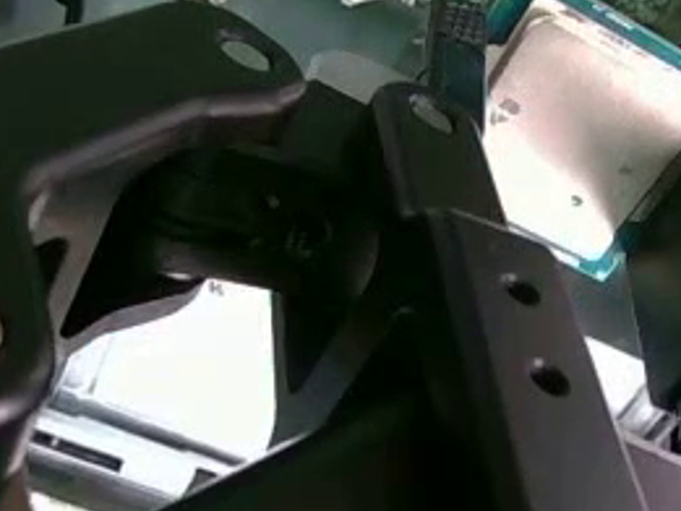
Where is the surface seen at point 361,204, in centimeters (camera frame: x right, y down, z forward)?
(0.2, -0.5, 11.2)

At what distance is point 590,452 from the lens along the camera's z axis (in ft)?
0.252

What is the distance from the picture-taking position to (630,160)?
152mm

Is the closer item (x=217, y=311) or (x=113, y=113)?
(x=113, y=113)

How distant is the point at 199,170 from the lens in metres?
0.109

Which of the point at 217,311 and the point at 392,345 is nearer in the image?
the point at 392,345

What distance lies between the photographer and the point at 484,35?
0.458ft

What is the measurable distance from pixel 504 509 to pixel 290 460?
1.7 cm

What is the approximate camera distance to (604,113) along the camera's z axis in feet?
0.484

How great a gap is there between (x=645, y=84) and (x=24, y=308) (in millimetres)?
100

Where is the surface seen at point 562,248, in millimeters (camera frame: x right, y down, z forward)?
(35, -1, 162)

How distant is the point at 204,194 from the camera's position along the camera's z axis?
11.1cm

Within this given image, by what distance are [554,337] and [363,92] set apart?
51mm

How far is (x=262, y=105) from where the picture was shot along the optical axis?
10.8 centimetres

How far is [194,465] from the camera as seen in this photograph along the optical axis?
0.897 feet

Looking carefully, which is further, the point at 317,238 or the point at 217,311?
the point at 217,311

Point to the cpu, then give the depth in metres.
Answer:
(588, 131), 0.150 metres
